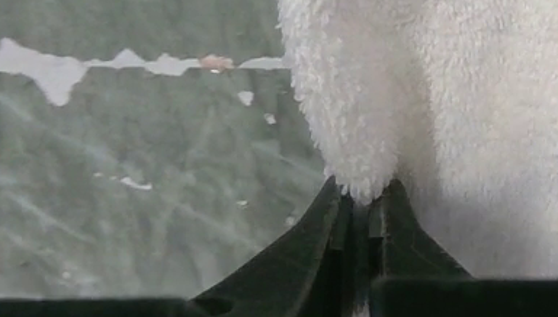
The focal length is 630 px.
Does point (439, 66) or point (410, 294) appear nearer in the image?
point (410, 294)

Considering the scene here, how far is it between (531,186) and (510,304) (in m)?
0.11

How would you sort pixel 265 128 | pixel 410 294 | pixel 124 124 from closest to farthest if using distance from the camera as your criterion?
pixel 410 294
pixel 265 128
pixel 124 124

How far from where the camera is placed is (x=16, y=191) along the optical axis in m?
0.22

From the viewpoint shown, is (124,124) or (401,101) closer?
(401,101)

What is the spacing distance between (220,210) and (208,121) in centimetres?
2.6

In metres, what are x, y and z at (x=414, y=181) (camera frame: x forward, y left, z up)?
(0.135, -0.030, -0.005)

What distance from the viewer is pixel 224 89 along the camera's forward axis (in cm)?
17.6

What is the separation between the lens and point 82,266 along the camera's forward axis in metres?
0.22

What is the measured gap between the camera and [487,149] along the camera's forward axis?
0.434ft

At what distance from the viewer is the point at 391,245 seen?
96 millimetres

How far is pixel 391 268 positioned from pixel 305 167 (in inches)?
3.35

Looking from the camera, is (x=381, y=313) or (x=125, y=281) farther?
(x=125, y=281)

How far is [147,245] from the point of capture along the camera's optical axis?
0.671 feet

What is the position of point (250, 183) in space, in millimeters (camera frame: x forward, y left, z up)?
(181, 7, -7)

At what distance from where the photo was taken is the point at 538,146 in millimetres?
128

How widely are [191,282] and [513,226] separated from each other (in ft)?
0.34

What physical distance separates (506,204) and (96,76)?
12.4cm

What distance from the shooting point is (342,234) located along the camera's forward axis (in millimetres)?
104

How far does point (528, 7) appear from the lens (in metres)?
0.12

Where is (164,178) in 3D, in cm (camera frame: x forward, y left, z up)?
(19.4, 3.2, -0.5)

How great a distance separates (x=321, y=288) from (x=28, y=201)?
0.16 meters

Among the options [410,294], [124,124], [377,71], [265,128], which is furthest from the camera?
[124,124]
